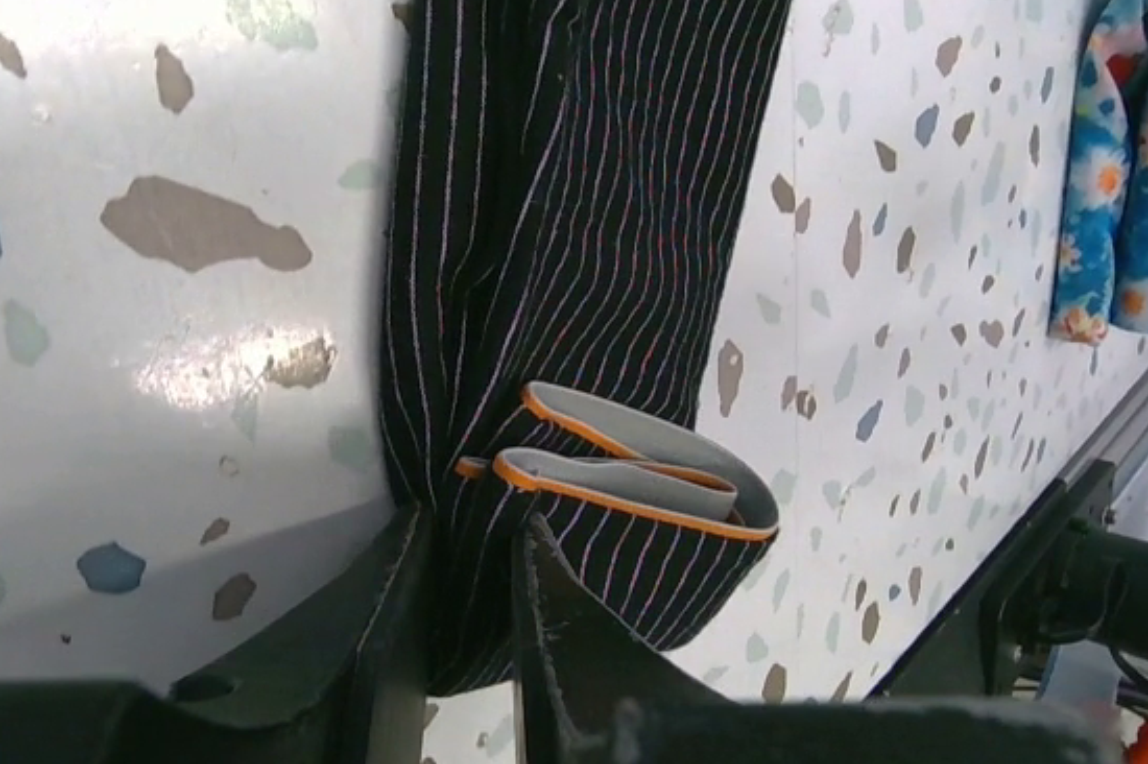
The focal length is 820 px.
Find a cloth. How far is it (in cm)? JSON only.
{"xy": [1113, 268], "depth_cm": 39.2}
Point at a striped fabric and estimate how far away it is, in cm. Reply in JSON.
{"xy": [598, 24], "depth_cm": 15.6}
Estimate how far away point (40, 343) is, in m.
0.108
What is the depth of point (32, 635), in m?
0.114
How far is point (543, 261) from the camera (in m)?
0.153
